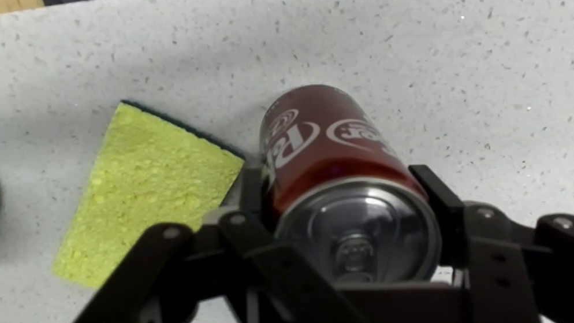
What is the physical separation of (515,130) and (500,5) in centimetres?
7.0

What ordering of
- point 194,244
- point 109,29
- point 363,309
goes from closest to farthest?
1. point 363,309
2. point 194,244
3. point 109,29

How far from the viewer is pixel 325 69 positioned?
22.1cm

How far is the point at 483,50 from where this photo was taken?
0.739 ft

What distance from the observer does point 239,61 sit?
0.702ft

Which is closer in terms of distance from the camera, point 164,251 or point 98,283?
point 164,251

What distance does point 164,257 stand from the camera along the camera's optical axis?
0.10 meters

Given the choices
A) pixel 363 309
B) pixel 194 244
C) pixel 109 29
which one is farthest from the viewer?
pixel 109 29

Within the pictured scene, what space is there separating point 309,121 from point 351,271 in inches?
2.35

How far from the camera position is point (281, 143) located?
165mm

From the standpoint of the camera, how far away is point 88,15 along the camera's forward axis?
7.76 inches

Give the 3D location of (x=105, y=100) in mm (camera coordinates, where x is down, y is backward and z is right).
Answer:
(-32, -215, -95)

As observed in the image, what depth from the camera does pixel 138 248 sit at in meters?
0.11

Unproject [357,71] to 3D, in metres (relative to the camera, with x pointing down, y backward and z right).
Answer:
(-0.047, -0.223, 0.037)

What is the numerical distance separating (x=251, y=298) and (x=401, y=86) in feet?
0.53

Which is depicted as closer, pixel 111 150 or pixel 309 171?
pixel 309 171

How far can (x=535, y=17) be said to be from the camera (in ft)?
0.72

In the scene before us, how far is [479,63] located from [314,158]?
0.445 feet

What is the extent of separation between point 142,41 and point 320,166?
12.3 centimetres

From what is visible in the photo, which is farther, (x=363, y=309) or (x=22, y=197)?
(x=22, y=197)

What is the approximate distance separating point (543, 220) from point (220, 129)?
0.500 feet

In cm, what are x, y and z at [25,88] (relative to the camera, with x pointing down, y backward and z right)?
(-3.7, -20.8, -13.4)

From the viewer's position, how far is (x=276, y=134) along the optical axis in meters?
0.17
